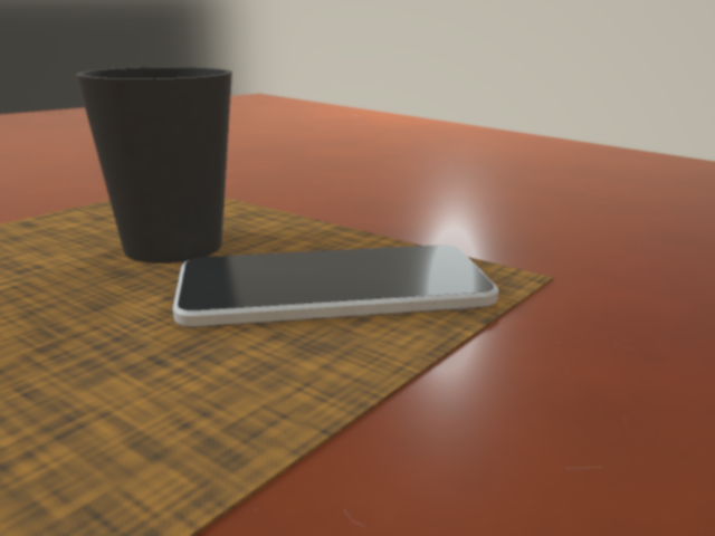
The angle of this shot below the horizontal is 21°.
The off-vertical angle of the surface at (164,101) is 7°.
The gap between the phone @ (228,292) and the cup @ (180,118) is 1.6 centimeters.
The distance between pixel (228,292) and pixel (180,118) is 9.8 centimeters.
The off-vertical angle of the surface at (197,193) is 7°.
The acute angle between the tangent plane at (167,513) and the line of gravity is 90°.
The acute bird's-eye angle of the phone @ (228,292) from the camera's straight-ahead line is 80°.
